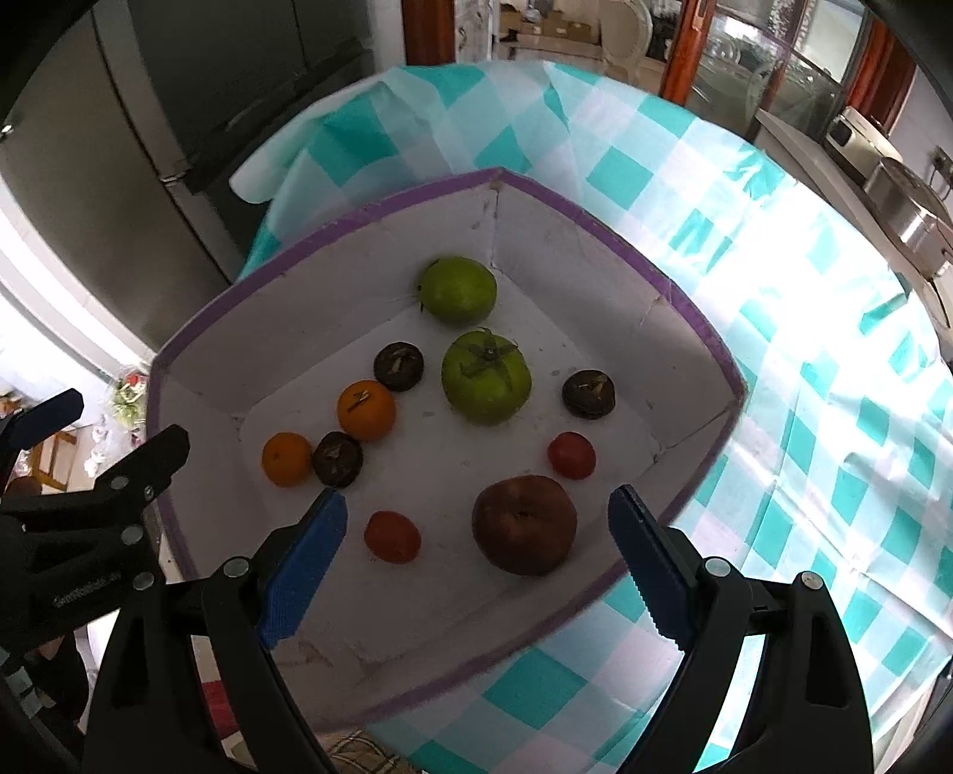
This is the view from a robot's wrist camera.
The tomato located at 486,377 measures 6.4 centimeters across.
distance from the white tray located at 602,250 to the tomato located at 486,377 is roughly 12.1 centimeters
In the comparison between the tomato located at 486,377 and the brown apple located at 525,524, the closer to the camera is the brown apple.
